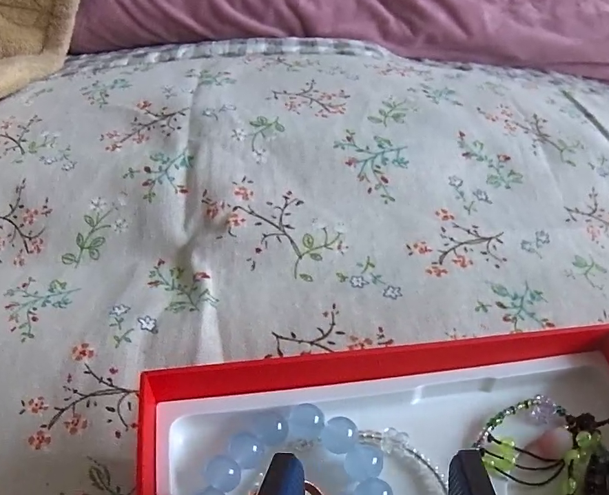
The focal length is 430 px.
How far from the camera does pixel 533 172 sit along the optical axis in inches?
12.76

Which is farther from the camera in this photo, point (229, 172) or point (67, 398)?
point (229, 172)

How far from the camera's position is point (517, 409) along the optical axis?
0.539ft

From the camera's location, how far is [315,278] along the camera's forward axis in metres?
0.265

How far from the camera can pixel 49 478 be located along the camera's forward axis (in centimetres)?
16.9

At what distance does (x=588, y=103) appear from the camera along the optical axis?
1.344 feet

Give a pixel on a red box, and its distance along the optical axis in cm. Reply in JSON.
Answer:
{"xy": [381, 357], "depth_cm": 16.2}

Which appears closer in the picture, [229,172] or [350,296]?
[350,296]

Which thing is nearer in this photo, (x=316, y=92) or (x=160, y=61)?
(x=316, y=92)

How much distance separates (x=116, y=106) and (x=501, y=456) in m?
0.333

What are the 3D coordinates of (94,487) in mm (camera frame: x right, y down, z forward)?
(-84, 87, 168)

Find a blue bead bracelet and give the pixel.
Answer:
(343,439)

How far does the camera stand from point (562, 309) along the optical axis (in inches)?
9.69

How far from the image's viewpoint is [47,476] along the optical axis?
16.9 centimetres

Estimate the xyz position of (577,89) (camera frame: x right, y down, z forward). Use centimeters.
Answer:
(26.9, -17.2, 44.9)

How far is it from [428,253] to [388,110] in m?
0.125

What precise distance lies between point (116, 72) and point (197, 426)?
0.350 meters

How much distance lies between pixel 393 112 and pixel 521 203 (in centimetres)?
10.9

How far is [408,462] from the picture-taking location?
151mm

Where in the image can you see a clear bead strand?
[429, 471]
